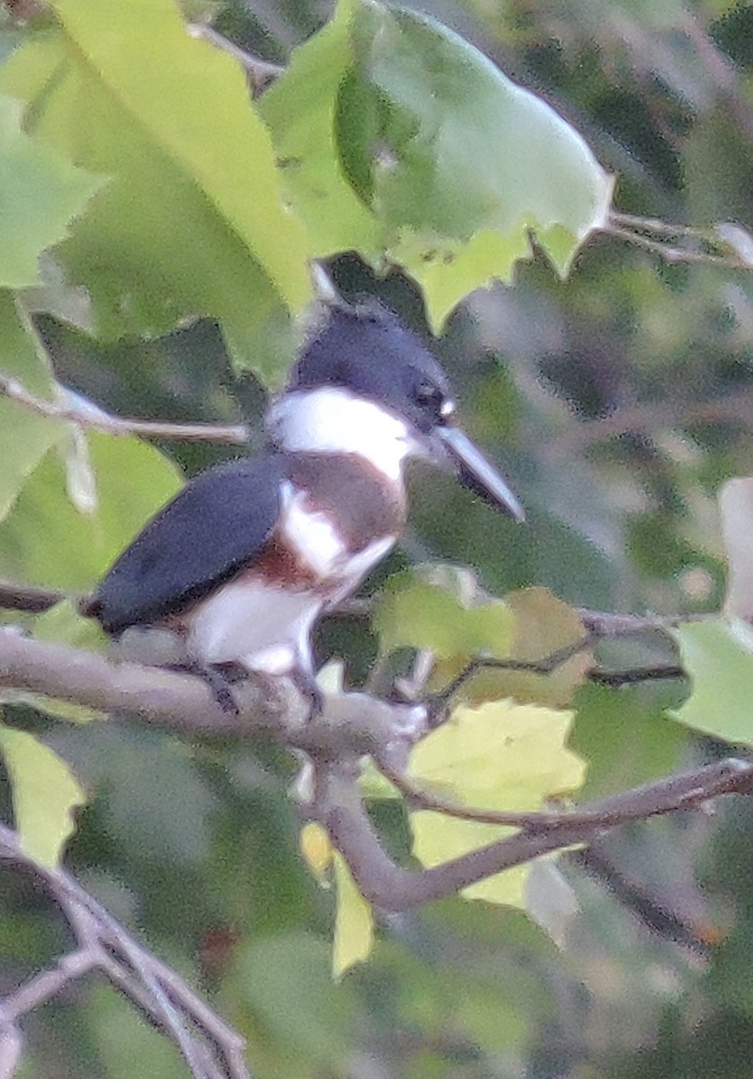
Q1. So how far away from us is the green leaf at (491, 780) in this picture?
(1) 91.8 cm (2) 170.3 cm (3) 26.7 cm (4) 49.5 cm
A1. (1) 91.8 cm

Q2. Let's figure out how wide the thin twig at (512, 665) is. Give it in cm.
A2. 0.6 cm

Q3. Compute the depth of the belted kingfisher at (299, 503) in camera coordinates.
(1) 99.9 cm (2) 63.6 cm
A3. (1) 99.9 cm

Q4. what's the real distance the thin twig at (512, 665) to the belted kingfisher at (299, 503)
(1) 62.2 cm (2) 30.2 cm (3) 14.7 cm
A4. (3) 14.7 cm

